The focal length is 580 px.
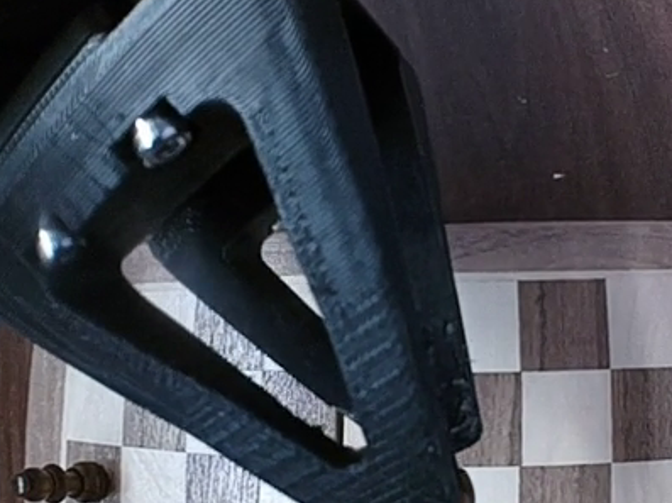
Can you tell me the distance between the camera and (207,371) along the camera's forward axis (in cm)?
7.8

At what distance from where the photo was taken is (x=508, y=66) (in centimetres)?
24.1

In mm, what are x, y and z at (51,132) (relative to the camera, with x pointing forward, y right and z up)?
(63, -35, 15)

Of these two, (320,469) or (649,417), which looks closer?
(320,469)

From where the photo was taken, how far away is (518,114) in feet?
0.759

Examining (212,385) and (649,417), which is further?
(649,417)

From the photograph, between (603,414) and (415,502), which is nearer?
(415,502)

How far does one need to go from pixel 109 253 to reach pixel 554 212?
18.0 centimetres

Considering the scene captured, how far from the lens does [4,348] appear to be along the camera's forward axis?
0.266 meters

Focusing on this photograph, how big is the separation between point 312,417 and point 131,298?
0.383ft

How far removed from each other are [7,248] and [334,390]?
6.7 cm

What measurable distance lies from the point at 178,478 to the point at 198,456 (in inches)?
0.47

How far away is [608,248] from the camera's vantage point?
0.589 ft

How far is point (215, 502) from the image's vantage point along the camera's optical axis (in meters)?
0.186

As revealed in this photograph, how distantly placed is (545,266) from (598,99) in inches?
3.66

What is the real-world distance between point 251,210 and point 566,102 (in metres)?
0.170

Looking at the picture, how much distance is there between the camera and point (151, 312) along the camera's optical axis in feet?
0.274

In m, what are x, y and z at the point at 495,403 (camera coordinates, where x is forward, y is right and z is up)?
(0.173, 0.050, -0.048)

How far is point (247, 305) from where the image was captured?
0.378 feet

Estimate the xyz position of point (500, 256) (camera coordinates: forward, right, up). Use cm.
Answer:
(18.8, 5.5, -0.1)

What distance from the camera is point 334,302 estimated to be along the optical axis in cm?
6.7

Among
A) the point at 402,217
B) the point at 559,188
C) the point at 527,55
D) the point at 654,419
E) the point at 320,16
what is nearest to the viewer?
the point at 320,16

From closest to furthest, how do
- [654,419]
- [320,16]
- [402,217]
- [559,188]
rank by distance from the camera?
[320,16] < [402,217] < [654,419] < [559,188]
